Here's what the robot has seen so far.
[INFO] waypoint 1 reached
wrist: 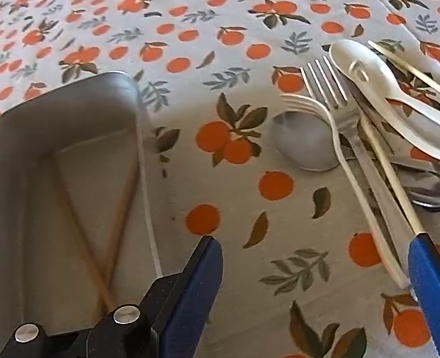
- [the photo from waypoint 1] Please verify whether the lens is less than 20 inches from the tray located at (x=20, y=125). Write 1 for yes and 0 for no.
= 1
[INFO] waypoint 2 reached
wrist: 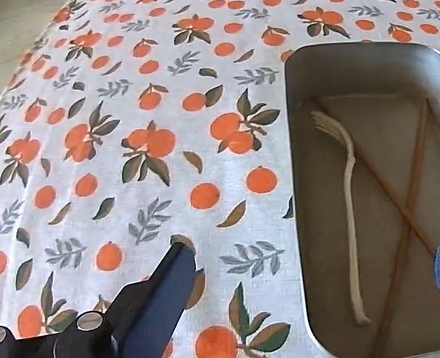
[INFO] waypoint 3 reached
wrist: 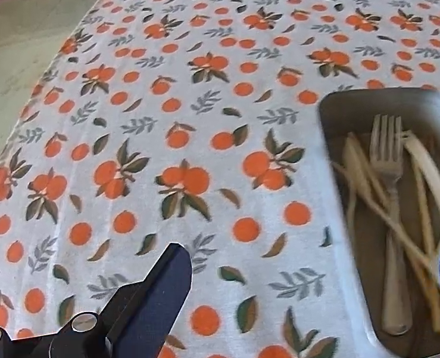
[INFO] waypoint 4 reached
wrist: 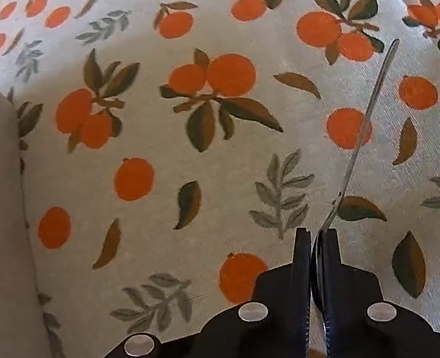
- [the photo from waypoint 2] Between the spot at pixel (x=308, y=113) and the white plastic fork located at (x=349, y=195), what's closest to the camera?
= white plastic fork located at (x=349, y=195)
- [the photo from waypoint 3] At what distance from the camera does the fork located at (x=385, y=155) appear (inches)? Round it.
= 11
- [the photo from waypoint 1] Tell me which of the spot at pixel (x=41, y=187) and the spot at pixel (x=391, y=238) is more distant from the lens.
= spot at pixel (x=41, y=187)
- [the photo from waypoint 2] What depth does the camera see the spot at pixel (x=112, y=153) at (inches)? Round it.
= 12
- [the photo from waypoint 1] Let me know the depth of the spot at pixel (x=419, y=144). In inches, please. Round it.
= 9
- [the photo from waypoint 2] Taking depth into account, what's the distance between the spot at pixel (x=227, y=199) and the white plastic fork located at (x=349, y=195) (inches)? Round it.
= 3
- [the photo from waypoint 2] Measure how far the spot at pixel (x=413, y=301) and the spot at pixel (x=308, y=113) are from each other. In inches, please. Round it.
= 6
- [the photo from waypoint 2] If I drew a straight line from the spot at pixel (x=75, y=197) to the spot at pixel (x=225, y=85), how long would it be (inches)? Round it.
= 6
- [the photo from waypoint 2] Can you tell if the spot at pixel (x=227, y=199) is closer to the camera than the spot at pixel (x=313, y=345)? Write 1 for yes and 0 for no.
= 0
